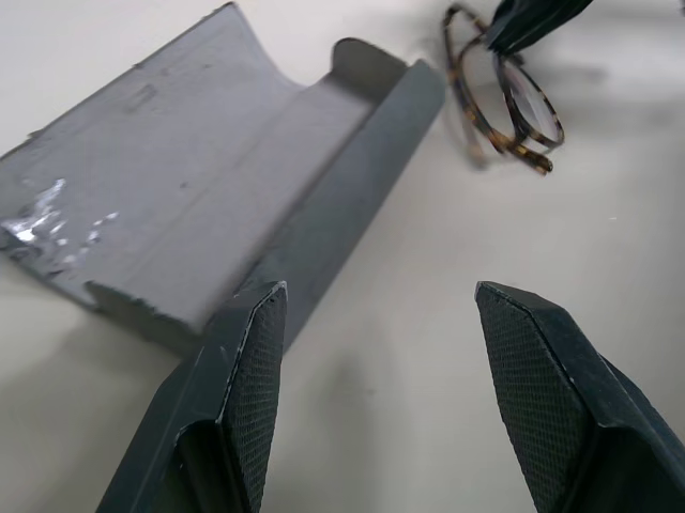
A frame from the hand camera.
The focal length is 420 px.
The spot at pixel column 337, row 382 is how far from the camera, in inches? 5.0 in
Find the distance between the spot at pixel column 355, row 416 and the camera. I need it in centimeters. 12.0 cm
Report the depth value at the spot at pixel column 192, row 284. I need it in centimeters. 14.3 cm
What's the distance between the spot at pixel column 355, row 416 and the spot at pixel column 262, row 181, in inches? 4.0 in
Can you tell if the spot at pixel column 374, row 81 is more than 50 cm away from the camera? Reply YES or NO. NO
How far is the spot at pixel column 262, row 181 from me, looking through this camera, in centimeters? 17.5 cm
